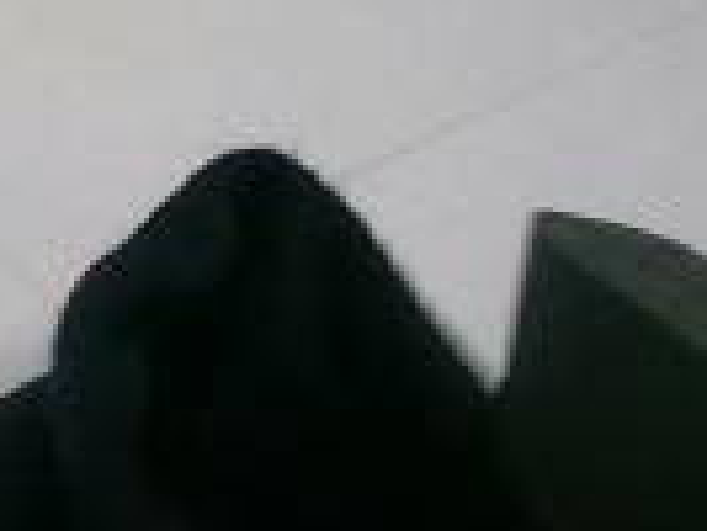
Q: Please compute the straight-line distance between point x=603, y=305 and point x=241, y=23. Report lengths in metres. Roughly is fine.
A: 0.23 metres
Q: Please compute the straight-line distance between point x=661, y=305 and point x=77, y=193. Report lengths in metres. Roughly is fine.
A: 0.17 metres
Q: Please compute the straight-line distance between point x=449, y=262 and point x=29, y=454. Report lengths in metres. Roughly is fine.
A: 0.12 metres
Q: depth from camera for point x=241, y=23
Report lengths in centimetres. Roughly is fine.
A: 31 centimetres
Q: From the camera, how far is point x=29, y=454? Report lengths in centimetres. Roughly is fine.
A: 17 centimetres
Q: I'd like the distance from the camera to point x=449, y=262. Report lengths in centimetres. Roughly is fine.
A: 27 centimetres
